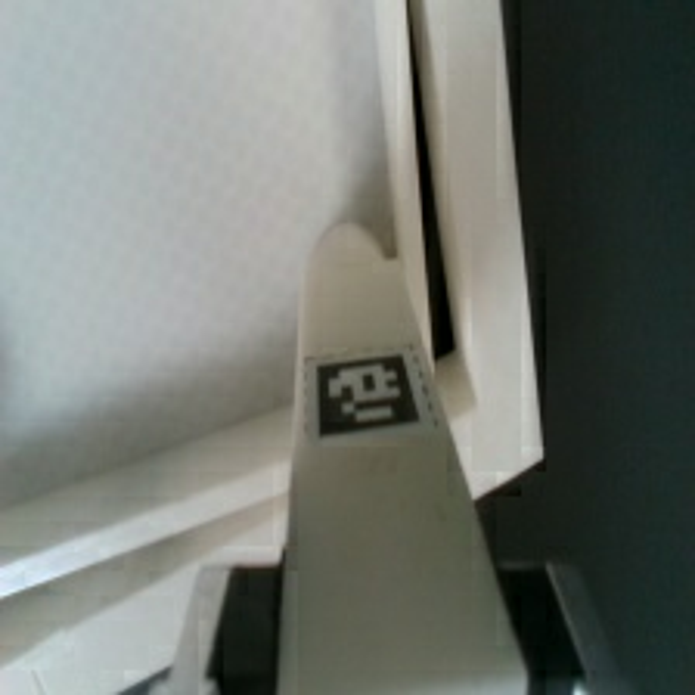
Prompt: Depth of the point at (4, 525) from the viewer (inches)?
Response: 7.3 in

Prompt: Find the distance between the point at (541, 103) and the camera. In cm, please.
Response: 17.7 cm

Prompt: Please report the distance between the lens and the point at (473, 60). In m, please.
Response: 0.145 m

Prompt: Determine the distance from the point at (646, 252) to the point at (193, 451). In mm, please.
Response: 181 mm

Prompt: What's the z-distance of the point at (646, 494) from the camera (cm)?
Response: 21.5 cm

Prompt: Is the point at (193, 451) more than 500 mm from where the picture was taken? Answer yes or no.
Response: no

